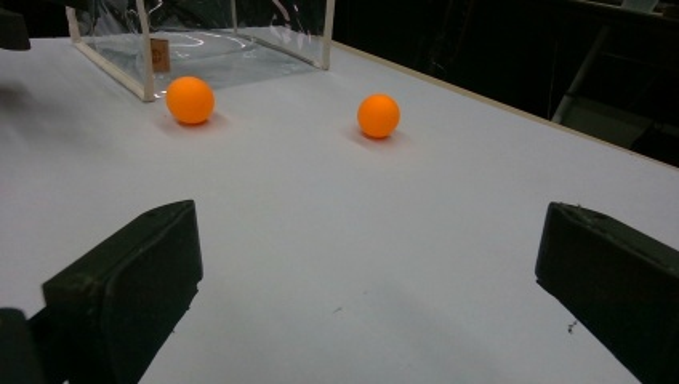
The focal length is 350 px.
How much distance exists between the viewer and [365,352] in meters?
0.161

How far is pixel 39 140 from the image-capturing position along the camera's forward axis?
264 millimetres

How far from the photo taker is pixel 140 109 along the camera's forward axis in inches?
12.77

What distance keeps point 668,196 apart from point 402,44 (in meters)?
1.448

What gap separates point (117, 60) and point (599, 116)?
1.546 meters

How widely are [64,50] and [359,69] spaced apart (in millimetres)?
373

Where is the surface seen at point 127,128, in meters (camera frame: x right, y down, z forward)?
(-0.180, -0.053, 0.294)

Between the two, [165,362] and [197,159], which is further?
[197,159]

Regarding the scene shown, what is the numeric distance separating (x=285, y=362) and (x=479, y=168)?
242mm

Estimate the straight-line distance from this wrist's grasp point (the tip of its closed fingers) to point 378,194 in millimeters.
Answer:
153

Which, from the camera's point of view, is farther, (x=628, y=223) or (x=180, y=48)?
(x=180, y=48)

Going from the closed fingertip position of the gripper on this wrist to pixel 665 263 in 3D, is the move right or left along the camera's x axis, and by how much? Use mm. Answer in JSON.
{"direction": "right", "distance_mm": 48}

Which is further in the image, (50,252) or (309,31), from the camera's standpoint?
(309,31)

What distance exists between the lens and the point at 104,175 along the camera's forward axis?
241 mm

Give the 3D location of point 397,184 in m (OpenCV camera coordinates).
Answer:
(0.047, -0.005, 0.278)

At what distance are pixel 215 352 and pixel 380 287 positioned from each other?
0.089 m

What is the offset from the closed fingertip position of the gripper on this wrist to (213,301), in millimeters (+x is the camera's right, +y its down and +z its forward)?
(-71, 48, 60)

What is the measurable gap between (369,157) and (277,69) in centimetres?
23.0

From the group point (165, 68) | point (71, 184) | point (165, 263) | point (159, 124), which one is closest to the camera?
point (165, 263)

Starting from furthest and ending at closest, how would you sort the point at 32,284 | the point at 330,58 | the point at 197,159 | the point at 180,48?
the point at 330,58 > the point at 180,48 > the point at 197,159 > the point at 32,284

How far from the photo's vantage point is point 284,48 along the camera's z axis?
49.2 centimetres

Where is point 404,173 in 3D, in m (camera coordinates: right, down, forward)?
(0.055, -0.015, 0.292)

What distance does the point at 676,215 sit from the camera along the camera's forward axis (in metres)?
0.296

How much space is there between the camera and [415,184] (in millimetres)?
281

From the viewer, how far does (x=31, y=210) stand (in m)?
0.205

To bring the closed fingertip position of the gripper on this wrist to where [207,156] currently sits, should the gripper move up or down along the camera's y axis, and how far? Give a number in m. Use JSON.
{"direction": "up", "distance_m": 0.035}

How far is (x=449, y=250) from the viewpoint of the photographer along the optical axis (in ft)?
0.735
